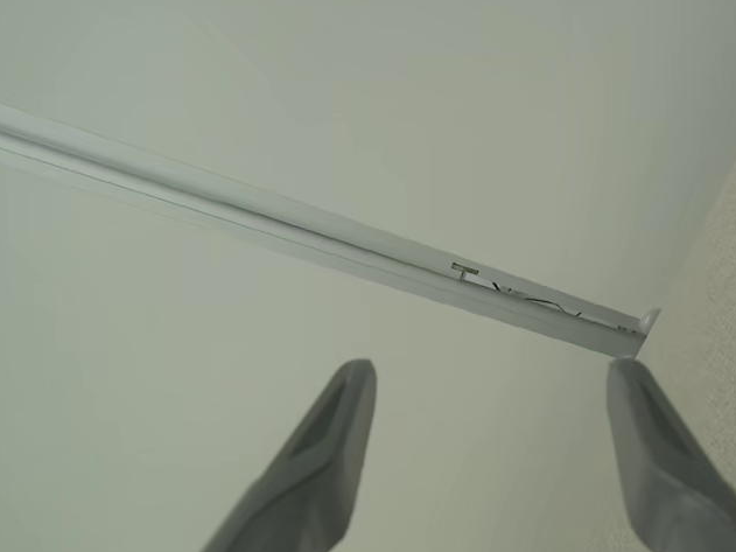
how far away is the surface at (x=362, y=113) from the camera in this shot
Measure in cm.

70.2

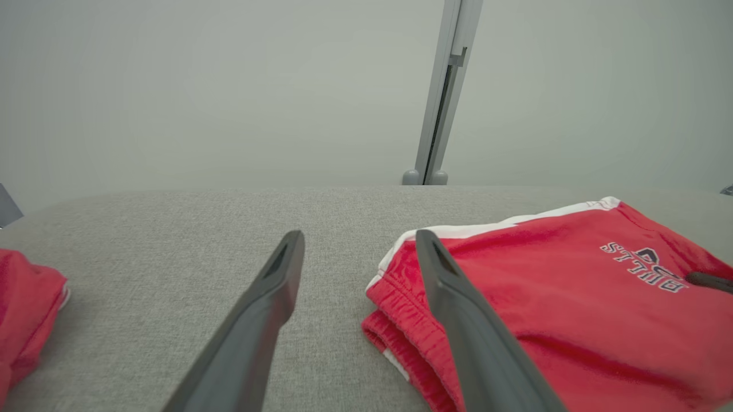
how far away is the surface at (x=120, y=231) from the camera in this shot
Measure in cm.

24.7

